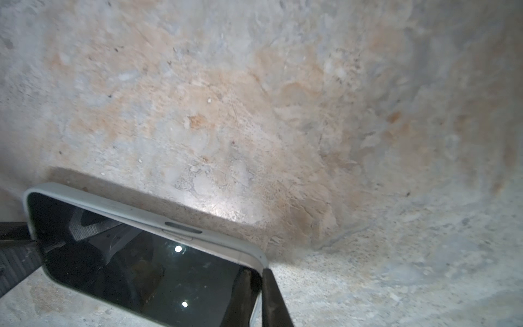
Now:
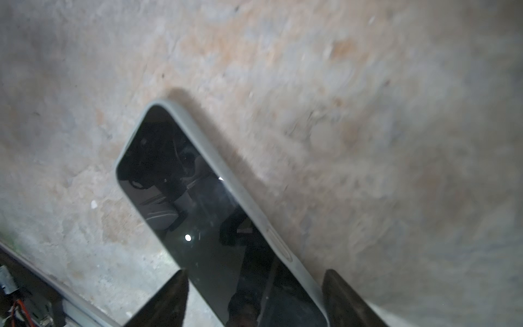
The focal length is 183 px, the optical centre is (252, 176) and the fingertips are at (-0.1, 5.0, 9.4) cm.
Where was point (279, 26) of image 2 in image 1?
[146, 107]
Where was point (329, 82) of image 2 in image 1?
[195, 145]
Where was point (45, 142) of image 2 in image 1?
out of view
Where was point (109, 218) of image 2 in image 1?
[38, 290]
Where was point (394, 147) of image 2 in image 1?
[252, 185]
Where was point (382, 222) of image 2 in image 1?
[262, 239]
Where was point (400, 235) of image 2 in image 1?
[277, 246]
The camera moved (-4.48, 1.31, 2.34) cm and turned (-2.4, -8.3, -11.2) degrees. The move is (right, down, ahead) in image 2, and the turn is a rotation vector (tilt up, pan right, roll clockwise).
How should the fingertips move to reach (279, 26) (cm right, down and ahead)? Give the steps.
Match in image 1: (146, 107)
Lens distortion: small
Corrected for the turn = (146, 107) rotated by (2.4, 8.3, 11.2) degrees = (192, 87)
Disparity in x = 192 - 279 = -87 px
Pixels from centre = 192 - 252 = -60 px
Depth = (focal length * move right - pixels from centre * move ahead) / disparity = (183 * (-4.48) - (-60) * 2.34) / (-87) = (-819.84 - (-140.4)) / (-87) = -679.44 / (-87) = 7.8 cm
Right of the camera ~ 1.2 cm
Down from the camera ~ -6.0 cm
Offset = (right, down, depth) - fingertips = (1.2, -6.0, 7.8) - (-0.1, 5.0, 9.4) = (1.3, -11.0, -1.6) cm
Between the fingers? no
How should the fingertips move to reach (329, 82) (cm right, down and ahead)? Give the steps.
Match in image 1: (195, 145)
Lens distortion: small
Corrected for the turn = (195, 145) rotated by (2.4, 8.3, 11.2) degrees = (230, 130)
Disparity in x = 230 - 329 = -99 px
Pixels from centre = 230 - 252 = -22 px
Depth = (focal length * move right - pixels from centre * move ahead) / disparity = (183 * (-4.48) - (-22) * 2.34) / (-99) = (-819.84 - (-51.48)) / (-99) = -768.36 / (-99) = 7.8 cm
Right of the camera ~ 3.3 cm
Down from the camera ~ -3.7 cm
Offset = (right, down, depth) - fingertips = (3.3, -3.7, 7.8) - (-0.1, 5.0, 9.4) = (3.4, -8.7, -1.6) cm
Between the fingers? no
